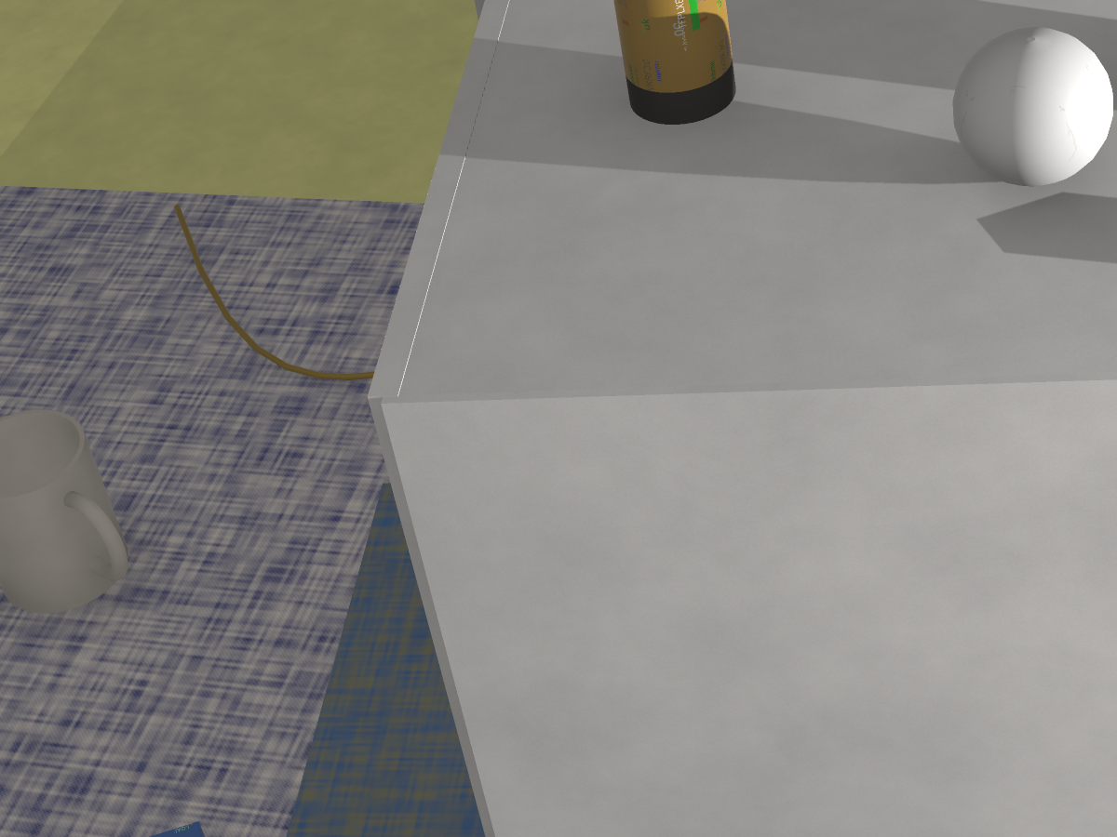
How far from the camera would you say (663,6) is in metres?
0.867

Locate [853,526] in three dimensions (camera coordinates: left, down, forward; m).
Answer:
(-0.104, 0.038, 0.805)

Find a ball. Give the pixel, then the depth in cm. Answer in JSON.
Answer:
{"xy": [1032, 106], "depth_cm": 79.5}

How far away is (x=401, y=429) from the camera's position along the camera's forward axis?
2.632 ft

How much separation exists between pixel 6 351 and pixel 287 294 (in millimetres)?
205

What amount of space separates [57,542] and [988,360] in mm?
767

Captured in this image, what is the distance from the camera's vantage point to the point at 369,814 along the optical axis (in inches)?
49.08

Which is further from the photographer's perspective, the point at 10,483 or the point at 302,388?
the point at 302,388

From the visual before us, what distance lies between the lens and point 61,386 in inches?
62.62

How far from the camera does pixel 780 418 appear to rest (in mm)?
776

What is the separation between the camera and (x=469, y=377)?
0.799 metres

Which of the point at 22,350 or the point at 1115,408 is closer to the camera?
the point at 1115,408

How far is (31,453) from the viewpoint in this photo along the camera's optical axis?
1431 mm

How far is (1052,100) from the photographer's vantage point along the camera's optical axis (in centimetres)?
79.4

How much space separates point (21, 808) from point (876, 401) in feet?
2.311

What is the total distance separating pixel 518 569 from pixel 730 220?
0.151 m

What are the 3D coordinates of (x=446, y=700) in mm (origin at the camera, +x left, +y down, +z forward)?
(64, 161, 1303)

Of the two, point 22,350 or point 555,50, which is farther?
point 22,350
